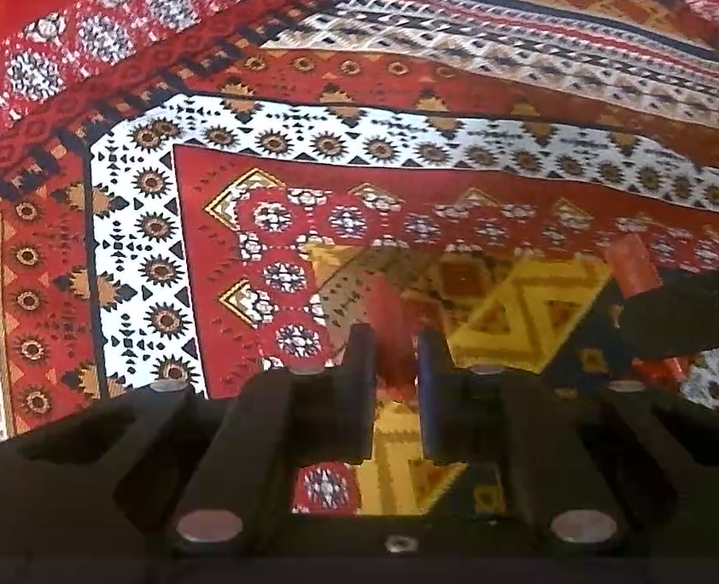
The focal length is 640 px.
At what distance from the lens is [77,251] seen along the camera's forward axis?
24.2cm

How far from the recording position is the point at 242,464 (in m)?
0.077

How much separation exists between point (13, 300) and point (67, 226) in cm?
3.9

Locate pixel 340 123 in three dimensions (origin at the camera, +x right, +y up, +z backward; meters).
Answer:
(-0.009, 0.077, -0.286)

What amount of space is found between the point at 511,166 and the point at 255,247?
0.424 ft

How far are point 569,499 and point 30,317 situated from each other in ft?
0.723

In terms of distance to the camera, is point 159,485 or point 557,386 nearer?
point 159,485

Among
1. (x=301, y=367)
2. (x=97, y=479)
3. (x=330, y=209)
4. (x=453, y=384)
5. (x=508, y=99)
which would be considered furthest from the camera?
(x=508, y=99)

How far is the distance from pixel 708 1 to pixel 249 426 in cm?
48.4

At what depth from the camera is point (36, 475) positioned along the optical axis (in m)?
0.070

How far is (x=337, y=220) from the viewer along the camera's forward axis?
0.878 feet

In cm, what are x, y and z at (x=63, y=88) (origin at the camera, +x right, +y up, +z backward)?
(-13.5, 8.7, -25.6)

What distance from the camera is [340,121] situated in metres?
0.286

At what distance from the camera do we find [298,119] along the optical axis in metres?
0.284

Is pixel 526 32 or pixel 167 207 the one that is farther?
pixel 526 32

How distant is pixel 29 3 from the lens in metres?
0.257

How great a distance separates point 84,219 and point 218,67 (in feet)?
0.329

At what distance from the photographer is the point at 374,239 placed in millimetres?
269

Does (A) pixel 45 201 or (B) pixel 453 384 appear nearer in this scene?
(B) pixel 453 384

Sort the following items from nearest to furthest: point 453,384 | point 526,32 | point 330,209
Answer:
point 453,384 < point 330,209 < point 526,32

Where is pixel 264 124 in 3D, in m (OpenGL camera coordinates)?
(-0.044, 0.075, -0.281)

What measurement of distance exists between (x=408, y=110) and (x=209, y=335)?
14.5cm

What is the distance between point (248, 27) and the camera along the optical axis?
11.91 inches
